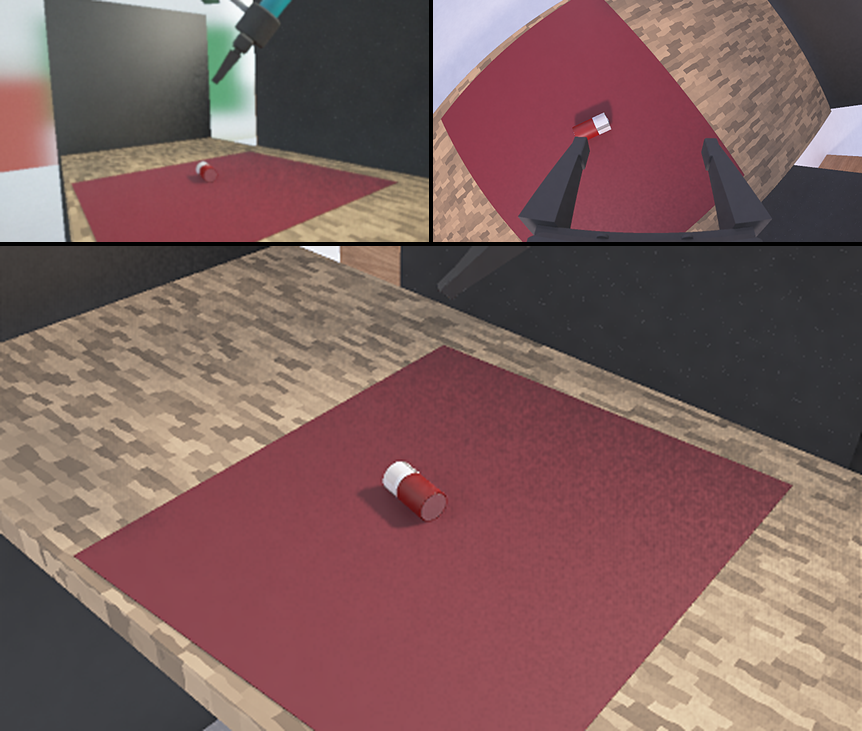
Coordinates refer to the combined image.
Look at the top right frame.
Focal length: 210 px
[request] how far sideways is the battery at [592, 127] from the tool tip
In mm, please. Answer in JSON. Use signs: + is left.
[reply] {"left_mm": 74}
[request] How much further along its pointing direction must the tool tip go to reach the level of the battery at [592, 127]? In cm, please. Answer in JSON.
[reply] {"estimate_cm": 12.4}
